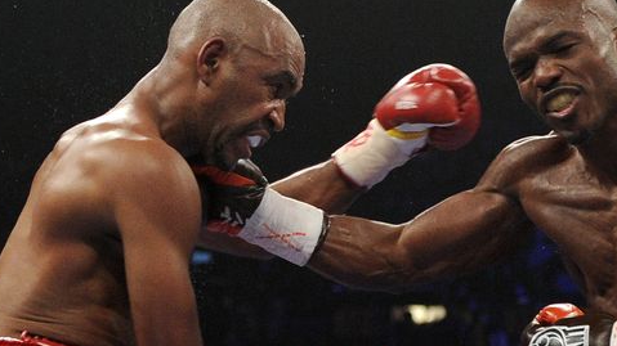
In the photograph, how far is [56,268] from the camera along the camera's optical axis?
5.16 feet

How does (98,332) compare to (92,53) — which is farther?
(92,53)

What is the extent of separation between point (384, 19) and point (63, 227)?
245 inches

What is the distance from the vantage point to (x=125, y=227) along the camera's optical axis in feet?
4.93

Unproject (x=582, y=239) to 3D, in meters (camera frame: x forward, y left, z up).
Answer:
(2.11, -0.55, -0.13)

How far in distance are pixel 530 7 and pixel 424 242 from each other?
22.5 inches

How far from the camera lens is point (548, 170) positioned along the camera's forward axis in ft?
7.35

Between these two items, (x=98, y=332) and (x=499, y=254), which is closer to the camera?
(x=98, y=332)

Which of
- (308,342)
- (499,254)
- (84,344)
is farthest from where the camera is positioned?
(308,342)

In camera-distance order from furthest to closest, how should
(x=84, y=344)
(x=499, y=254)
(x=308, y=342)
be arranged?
(x=308, y=342)
(x=499, y=254)
(x=84, y=344)

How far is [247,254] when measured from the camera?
2.41m

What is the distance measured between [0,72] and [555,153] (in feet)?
18.4

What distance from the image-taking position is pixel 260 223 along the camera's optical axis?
2.30 meters

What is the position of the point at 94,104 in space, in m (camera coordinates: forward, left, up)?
(6.83, 1.34, 0.43)

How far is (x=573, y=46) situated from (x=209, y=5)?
718mm

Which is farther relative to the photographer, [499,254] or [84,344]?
[499,254]

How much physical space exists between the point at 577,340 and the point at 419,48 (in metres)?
5.70

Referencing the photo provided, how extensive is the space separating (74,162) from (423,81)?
3.59 feet

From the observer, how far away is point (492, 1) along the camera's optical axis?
7.46m

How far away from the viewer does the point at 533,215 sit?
223 centimetres

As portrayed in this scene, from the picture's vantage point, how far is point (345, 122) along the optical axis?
748cm

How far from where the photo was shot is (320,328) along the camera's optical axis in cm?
669

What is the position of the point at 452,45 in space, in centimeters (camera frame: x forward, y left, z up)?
(743, -100, 89)
